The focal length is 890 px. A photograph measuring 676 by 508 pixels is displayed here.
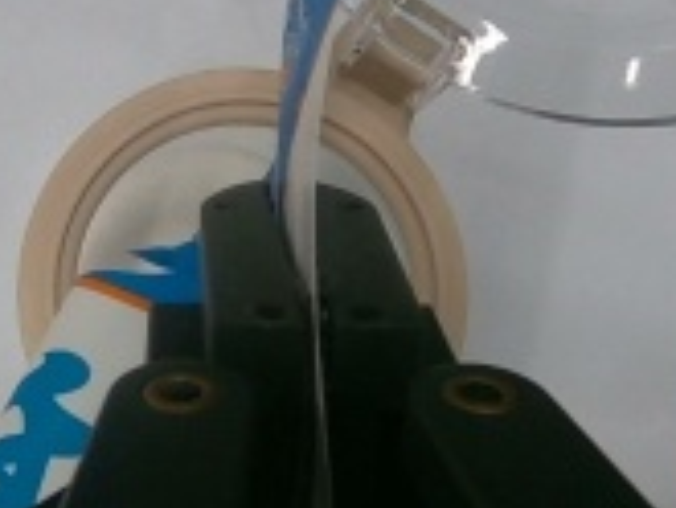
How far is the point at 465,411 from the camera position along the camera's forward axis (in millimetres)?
78

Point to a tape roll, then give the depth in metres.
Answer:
(59, 227), 0.148 metres

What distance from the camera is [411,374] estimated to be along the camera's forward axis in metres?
0.09

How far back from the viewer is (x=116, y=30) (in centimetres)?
24.6

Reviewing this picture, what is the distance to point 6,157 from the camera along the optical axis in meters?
0.23

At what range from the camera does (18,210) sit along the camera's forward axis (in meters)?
0.23

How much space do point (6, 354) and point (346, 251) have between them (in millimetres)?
155

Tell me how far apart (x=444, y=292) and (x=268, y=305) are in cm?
7.8

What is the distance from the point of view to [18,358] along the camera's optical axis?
0.23 meters

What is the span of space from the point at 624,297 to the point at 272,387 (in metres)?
0.21

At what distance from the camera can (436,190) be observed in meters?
0.17

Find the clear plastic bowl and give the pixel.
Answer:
(665,14)

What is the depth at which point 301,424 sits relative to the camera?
8.8 cm

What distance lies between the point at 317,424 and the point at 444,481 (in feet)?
0.07

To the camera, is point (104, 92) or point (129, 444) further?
point (104, 92)

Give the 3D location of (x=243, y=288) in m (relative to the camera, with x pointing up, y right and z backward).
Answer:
(-0.004, -0.010, -0.093)

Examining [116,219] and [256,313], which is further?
[116,219]

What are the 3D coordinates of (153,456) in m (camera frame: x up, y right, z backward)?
(-0.016, -0.015, -0.068)

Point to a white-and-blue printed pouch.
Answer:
(305,51)
